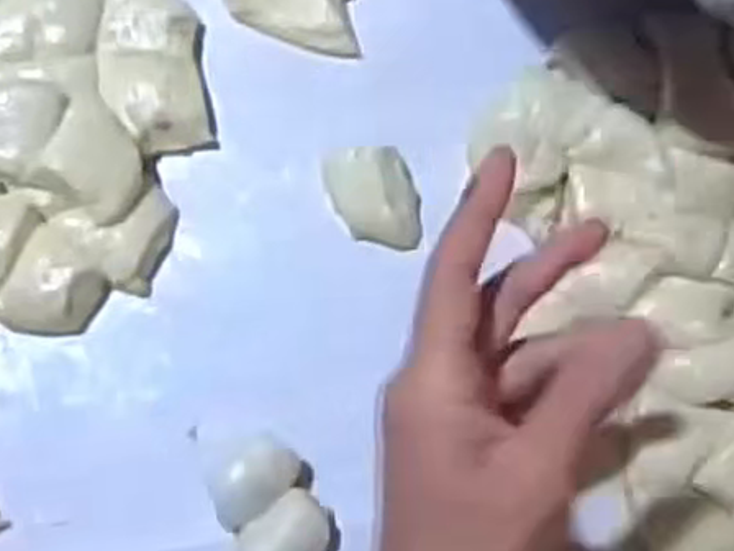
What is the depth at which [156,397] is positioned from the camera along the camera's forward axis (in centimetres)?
50.3

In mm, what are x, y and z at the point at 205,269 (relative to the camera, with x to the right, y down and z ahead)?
(-71, -2, 510)

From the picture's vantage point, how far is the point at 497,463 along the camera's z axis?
0.340 m

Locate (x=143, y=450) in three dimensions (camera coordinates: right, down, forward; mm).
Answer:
(-98, 78, 500)

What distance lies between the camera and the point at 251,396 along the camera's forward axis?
50.5cm

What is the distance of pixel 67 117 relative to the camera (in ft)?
1.626

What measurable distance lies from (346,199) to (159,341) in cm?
10.4

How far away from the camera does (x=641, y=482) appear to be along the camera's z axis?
0.474 m

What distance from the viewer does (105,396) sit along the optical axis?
0.501 meters

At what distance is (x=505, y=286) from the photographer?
1.252 ft

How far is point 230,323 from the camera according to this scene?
1.670 feet

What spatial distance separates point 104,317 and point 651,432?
0.244 m

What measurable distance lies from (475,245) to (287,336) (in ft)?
0.552

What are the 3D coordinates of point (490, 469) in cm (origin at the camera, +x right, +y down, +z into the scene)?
(3.8, 6.0, 34.0)

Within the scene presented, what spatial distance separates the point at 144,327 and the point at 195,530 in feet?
0.304

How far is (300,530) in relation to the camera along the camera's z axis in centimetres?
46.9
